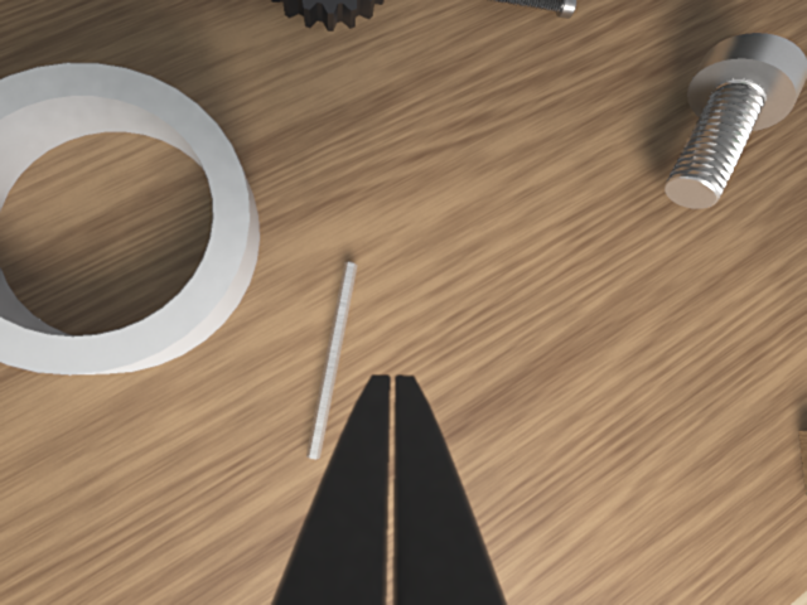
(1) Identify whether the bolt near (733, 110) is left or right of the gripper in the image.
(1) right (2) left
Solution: (1) right
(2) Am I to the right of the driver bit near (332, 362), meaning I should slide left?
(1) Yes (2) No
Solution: (1) Yes
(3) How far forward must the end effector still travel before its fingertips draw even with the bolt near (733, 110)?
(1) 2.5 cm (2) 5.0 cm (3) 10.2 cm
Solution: (3) 10.2 cm
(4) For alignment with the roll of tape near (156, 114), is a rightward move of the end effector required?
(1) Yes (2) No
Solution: (2) No
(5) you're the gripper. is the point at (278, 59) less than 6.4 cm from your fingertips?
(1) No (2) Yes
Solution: (1) No
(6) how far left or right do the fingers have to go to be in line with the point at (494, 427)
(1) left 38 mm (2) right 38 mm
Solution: (2) right 38 mm
